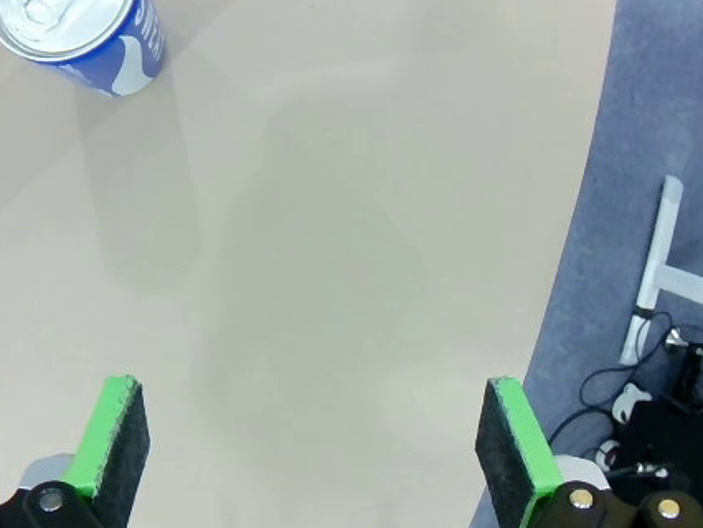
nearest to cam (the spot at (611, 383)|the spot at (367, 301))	The spot at (367, 301)
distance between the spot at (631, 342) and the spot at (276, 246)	1.456 metres
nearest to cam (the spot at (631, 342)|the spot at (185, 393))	The spot at (185, 393)
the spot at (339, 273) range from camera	0.342 metres
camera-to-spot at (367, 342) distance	0.355 metres
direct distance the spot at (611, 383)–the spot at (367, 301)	1.431 metres
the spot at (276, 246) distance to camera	0.331 metres
